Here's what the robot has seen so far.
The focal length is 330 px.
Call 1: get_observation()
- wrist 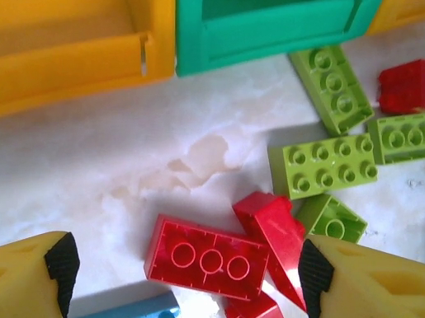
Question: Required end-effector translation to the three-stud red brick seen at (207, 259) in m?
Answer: 0.011 m to the right, 0.069 m down, 0.059 m forward

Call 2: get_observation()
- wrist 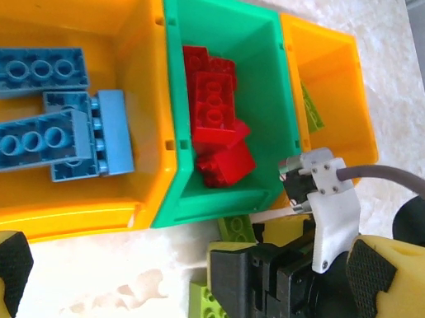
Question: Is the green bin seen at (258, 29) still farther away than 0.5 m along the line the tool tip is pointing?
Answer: No

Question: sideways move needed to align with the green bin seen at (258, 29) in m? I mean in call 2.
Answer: 0.065 m to the right

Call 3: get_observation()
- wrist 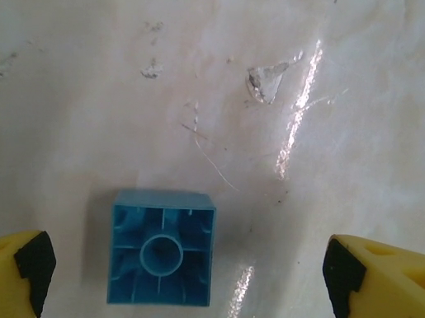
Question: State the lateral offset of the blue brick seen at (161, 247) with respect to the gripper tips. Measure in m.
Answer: 0.008 m to the left

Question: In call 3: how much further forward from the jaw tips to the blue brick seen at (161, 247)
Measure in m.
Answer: 0.010 m

